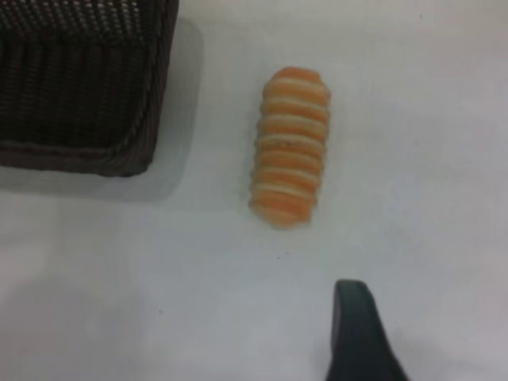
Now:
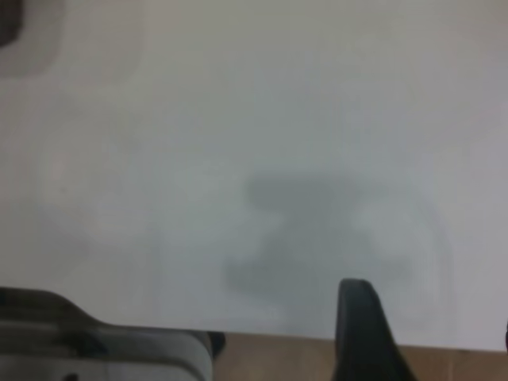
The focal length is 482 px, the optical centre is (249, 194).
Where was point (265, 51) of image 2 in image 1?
[362, 188]
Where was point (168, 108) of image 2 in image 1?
[265, 236]
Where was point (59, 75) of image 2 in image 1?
[170, 202]
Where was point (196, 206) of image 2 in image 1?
[286, 338]
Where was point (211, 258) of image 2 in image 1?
out of view
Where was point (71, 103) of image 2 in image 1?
[177, 227]
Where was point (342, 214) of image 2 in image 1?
[446, 363]
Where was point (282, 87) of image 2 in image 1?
[378, 223]
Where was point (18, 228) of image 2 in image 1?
[110, 345]
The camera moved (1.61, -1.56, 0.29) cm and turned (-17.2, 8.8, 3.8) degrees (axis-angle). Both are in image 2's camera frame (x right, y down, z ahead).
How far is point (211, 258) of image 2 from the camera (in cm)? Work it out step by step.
Same point in image 1: out of view, so can't triangulate
Estimated depth ~ 42.0 cm
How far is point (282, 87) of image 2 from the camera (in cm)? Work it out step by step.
Same point in image 1: (378, 223)
Lens distortion: small
With the camera's turn undone = (378, 223) rotated by (17.2, -8.8, -3.8) degrees = (300, 71)
Parallax in x = 300 - 282 = 18 px
Pixels from centre = 300 - 249 = 51 px
Depth = (focal length * move right - pixels from centre * move ahead) / parallax = (482 * 1.61 - 51 * 0.29) / 18 = (776.02 - 14.79) / 18 = 761.23 / 18 = 42.3 cm
